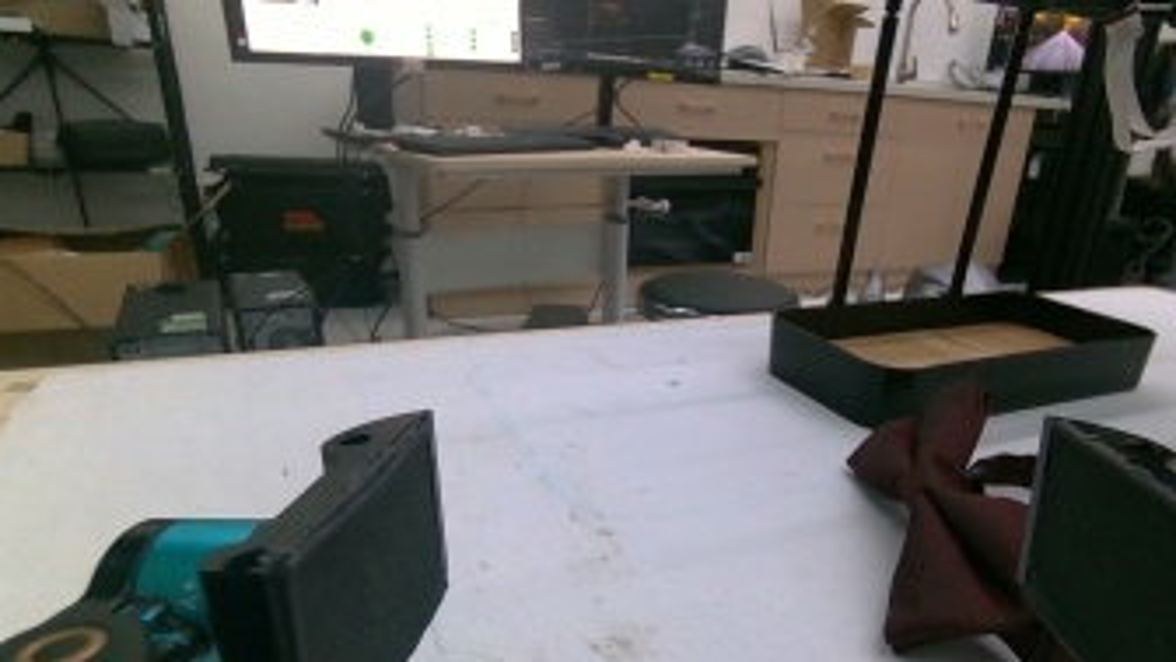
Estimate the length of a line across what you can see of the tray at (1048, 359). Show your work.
True size: about 20.1 cm
Opposite edges: (771, 372), (1151, 341)
Size in the image = sqrt((1151 - 771)^2 + (372 - 341)^2) = 381 px
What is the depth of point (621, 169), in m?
1.547
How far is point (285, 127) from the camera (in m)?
2.686
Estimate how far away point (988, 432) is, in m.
0.344
